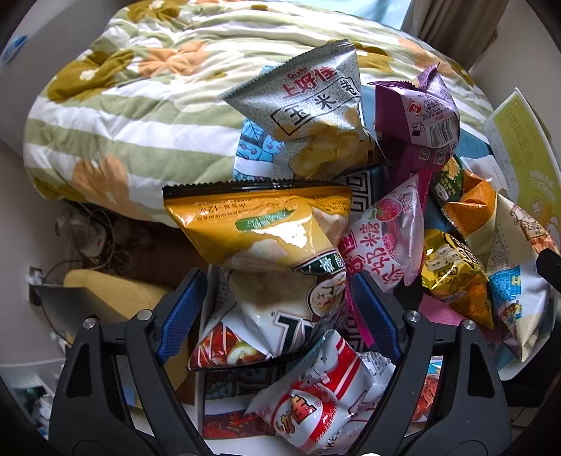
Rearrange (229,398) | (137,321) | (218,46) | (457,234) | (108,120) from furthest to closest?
(218,46), (108,120), (457,234), (229,398), (137,321)

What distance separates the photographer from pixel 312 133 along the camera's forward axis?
132 mm

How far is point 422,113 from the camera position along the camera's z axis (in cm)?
11.9

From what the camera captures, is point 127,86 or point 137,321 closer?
point 137,321

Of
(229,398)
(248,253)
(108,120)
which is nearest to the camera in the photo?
(248,253)

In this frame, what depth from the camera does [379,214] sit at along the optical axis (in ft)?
0.457

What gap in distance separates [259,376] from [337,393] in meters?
0.083

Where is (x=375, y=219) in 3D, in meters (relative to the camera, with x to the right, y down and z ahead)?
(0.066, 0.003, 0.139)

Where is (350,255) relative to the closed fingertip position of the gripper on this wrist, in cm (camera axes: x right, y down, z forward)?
(4.8, -0.8, 0.8)

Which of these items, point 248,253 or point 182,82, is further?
point 182,82

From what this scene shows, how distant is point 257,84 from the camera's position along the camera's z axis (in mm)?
132

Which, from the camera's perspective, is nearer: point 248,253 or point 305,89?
point 248,253

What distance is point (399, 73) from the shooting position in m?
0.522

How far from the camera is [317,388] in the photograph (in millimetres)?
79

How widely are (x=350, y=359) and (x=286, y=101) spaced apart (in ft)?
0.517

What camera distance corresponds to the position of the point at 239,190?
0.339 feet

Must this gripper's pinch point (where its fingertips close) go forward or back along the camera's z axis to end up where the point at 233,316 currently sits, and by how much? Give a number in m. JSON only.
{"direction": "back", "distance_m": 0.027}

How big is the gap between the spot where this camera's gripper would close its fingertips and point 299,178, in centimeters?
6.8

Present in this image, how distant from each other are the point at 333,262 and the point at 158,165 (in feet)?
1.497

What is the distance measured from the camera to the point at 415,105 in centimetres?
11.7

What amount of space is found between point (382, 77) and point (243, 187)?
0.636m

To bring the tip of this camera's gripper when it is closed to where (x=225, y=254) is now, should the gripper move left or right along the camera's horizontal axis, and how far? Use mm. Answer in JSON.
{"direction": "left", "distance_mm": 24}

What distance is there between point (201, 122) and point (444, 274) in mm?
506

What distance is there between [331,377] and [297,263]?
0.060 metres

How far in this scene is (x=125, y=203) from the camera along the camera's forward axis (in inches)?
17.59

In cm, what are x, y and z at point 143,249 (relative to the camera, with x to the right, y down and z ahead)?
(-62.4, 15.4, 83.8)

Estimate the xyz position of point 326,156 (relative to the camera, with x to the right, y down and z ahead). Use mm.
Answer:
(31, -40, 140)
